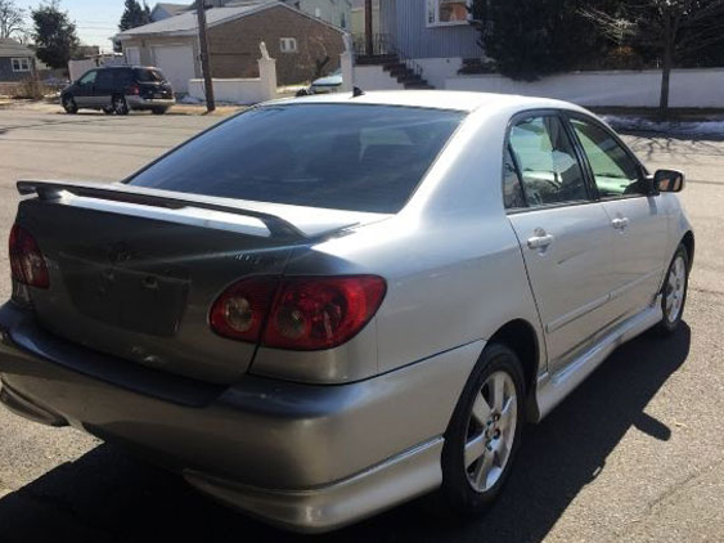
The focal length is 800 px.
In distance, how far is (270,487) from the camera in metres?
2.40

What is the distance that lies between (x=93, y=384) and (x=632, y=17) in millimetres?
22508

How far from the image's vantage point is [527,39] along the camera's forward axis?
78.2ft

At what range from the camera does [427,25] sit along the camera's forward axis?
30.1 m

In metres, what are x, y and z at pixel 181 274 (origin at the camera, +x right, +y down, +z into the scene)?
(-0.58, 0.01, 2.56)

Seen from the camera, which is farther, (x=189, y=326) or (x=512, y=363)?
(x=512, y=363)

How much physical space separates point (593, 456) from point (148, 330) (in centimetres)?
206

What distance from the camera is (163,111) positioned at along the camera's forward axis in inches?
1196

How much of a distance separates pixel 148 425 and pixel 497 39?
2400cm

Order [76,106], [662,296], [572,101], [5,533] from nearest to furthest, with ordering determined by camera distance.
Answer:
[5,533] → [662,296] → [572,101] → [76,106]

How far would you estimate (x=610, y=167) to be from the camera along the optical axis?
4.43 meters

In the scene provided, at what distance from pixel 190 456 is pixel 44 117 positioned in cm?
2935

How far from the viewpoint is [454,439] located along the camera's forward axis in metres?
2.84

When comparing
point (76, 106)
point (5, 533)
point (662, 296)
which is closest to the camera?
point (5, 533)

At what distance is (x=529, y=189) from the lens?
3437mm

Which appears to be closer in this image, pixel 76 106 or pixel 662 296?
pixel 662 296

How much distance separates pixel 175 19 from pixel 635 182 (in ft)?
147

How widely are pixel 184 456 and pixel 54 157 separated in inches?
554

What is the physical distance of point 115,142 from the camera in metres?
18.0

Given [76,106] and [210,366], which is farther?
[76,106]

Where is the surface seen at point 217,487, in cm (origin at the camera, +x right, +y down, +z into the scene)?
(-45, 67, 248)

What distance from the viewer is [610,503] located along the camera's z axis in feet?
10.4

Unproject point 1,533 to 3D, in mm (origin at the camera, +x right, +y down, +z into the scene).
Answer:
(-1344, 977, 3001)
